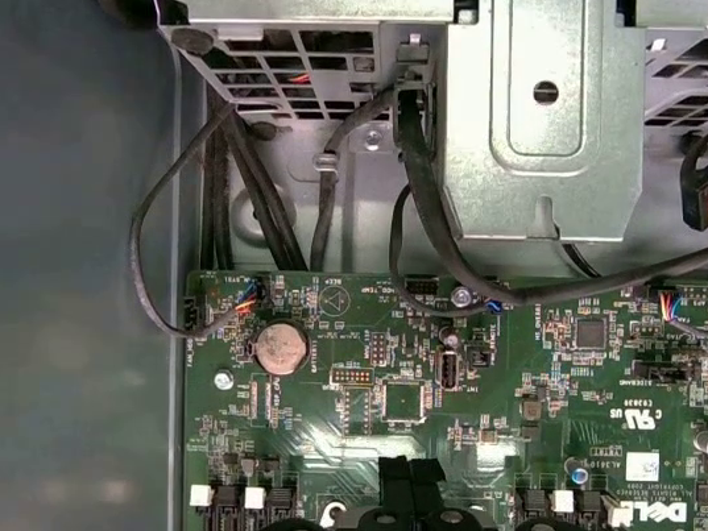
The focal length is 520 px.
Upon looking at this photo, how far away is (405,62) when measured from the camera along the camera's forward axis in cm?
15.2

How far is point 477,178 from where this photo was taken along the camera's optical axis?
0.411 ft

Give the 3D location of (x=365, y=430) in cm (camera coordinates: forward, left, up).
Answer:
(20.8, -0.5, -6.6)

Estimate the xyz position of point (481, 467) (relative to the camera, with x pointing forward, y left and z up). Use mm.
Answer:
(205, -51, -81)

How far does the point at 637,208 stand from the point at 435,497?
15.7cm

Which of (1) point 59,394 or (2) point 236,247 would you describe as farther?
(2) point 236,247

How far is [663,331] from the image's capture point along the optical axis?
7.91 inches

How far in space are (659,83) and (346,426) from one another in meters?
0.17

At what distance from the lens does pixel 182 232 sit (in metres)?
0.21

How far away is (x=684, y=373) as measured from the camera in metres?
0.19

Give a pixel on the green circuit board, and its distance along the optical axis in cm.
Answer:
(390, 388), 20.8 cm

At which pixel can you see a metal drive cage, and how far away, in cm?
[542,98], 12.5 cm

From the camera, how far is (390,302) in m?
0.21

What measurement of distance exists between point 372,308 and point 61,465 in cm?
11.5

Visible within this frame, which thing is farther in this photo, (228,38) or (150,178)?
(150,178)

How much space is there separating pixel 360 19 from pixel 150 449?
0.526 ft

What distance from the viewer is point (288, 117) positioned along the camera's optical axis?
0.21 metres

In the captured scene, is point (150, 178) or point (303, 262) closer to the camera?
point (150, 178)

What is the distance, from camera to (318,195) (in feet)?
0.75
